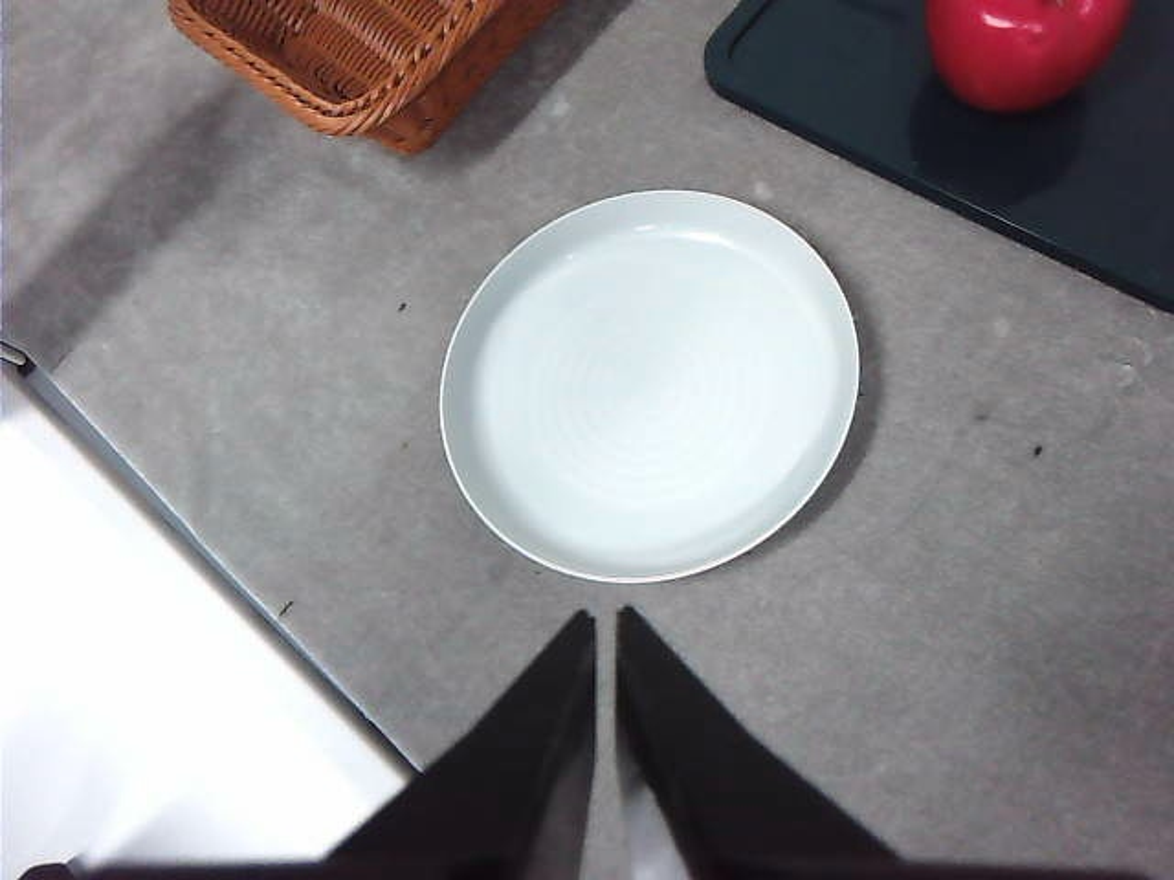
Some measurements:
Q: I'm curious how wide the empty plate at pixel <652, 384> is.
[A] 97 mm
[B] 185 mm
[C] 51 mm
A: B
Q: Find the distance between the tomato at pixel <1022, 44> and the camera.
[A] 325 mm
[B] 662 mm
[C] 1348 mm
A: A
Q: How far away does the empty plate at pixel <652, 384> sit from the point where this was shot?
[A] 373 mm
[B] 171 mm
A: A
